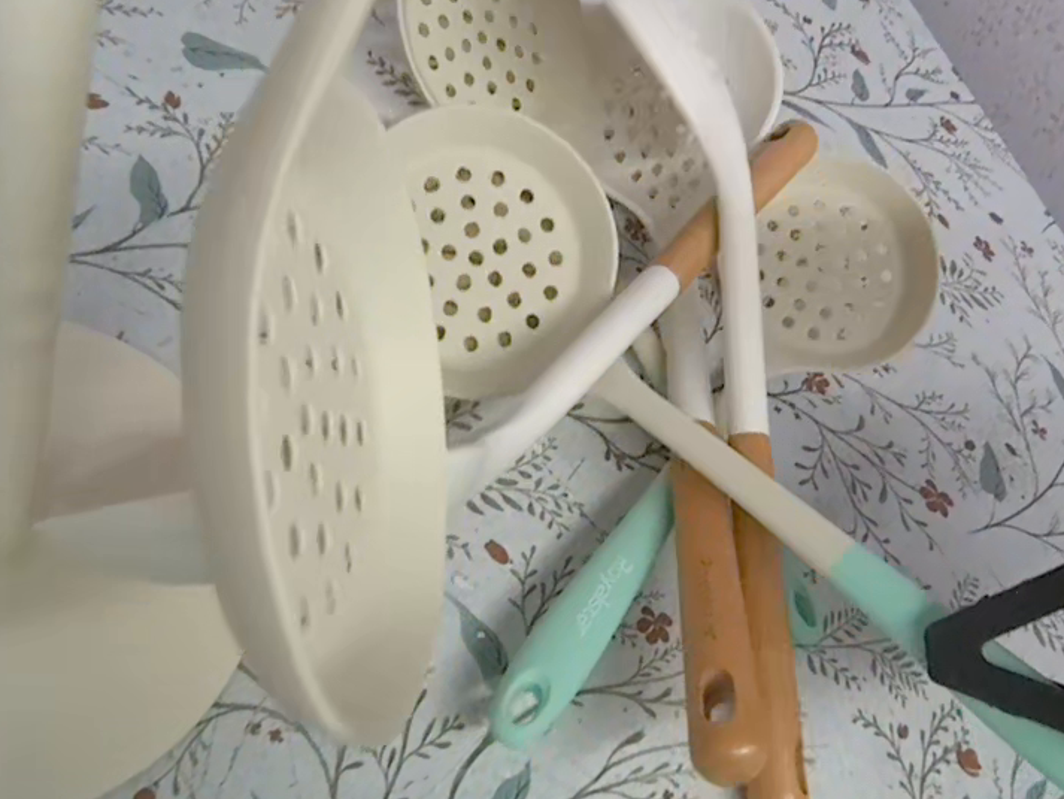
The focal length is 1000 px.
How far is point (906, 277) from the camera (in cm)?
47.1
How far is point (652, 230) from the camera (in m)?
0.45
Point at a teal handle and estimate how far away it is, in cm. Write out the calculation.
Position in the image: (572, 636)
Edges: (501, 742), (669, 490)
Span in pixels = √((669 - 501)² + (742 - 490)²) = 303 px
True span ≈ 10.3 cm
Depth = focal length × true span / span in pixels = 1000 × 10.3 / 303 = 34.0 cm
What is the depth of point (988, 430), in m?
0.50
